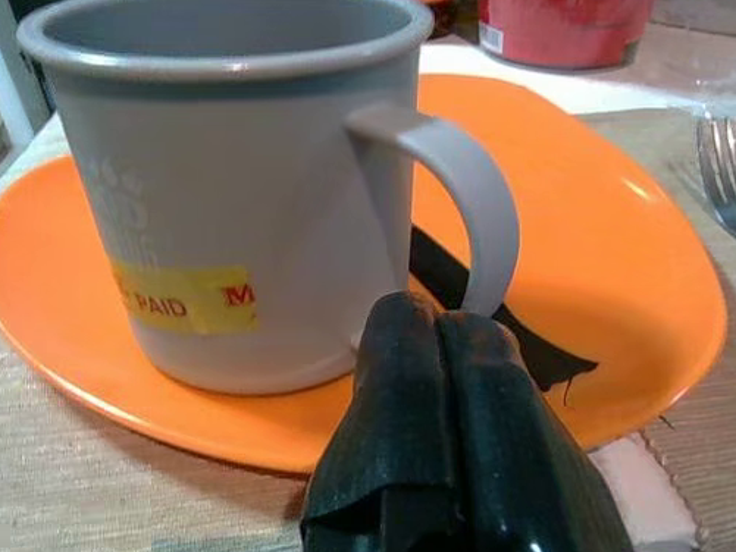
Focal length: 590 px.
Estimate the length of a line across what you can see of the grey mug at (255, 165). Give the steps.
Real size ≈ 7.9 cm
Edge pixels: (99, 228), (416, 102)
Apparent size = √((416 - 99)² + (228 - 102)²) = 341 px
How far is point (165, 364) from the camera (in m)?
0.150
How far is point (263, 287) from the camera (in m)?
0.129
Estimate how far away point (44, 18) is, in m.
0.129
